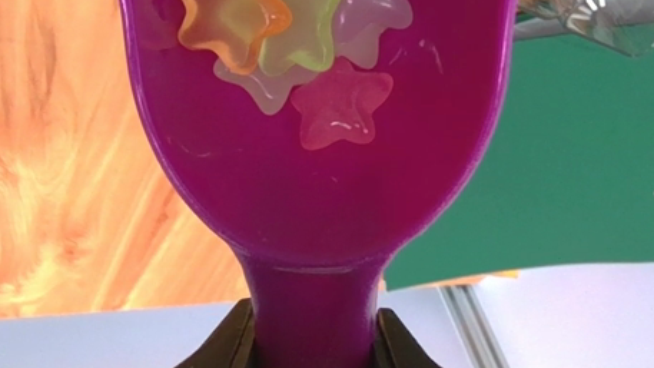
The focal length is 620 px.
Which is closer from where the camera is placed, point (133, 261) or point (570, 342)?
point (133, 261)

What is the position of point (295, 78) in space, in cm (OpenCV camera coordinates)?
(-0.5, -1.6, 9.4)

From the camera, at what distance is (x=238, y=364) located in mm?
92

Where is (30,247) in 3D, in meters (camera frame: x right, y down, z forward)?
(-0.199, 0.043, 0.409)

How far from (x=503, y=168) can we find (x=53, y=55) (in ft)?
1.012

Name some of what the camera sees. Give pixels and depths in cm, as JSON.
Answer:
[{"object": "scoop", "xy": [314, 172], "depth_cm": 9.7}]

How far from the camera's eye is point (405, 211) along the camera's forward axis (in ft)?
0.319

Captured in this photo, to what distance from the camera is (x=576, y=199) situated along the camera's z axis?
493mm

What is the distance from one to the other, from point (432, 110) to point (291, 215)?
0.027m

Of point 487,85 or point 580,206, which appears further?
point 580,206

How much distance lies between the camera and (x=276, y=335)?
4.20 inches

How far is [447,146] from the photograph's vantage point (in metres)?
0.095

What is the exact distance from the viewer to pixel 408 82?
9.4cm

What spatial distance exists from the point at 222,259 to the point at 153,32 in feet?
1.410

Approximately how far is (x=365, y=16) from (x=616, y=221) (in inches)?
19.62

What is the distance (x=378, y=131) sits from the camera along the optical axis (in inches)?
3.77

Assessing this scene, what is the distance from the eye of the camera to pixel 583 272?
2.238 ft

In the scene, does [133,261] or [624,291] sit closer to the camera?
[133,261]
